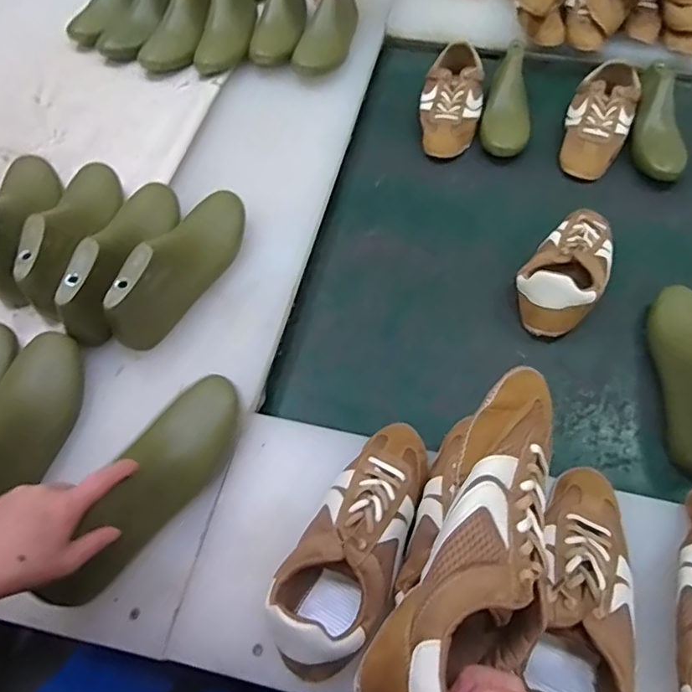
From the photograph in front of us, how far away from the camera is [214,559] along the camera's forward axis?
504 mm

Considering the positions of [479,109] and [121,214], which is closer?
[121,214]

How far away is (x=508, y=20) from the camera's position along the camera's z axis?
3.531 ft

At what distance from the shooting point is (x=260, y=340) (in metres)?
0.651

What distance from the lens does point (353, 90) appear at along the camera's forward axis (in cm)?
89.0

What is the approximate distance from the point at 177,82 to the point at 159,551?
0.780 m

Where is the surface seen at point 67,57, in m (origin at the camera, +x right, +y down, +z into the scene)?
(-0.492, -0.509, 0.936)

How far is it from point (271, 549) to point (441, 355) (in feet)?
1.060

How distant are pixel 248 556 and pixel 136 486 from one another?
128 mm

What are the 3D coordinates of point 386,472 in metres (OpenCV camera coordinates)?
(0.039, 0.120, 0.495)

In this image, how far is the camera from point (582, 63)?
978 mm

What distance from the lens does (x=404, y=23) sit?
105.6cm

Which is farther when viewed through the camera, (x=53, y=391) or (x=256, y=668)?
(x=53, y=391)

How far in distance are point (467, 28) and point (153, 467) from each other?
1.043m

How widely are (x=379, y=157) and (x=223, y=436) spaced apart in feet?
1.823

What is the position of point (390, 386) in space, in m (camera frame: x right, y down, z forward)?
(0.057, 0.052, 0.663)

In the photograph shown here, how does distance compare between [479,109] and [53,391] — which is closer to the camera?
[53,391]

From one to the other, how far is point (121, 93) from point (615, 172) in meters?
0.833

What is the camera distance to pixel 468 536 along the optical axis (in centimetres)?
29.2

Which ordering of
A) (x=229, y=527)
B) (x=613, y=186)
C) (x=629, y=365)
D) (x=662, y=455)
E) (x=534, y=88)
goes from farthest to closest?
(x=534, y=88) > (x=613, y=186) > (x=629, y=365) > (x=662, y=455) > (x=229, y=527)

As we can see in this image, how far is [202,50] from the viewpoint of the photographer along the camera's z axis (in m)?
0.912

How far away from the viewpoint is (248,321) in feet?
2.144

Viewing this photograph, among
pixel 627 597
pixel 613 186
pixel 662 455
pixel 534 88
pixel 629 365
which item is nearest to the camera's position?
pixel 627 597
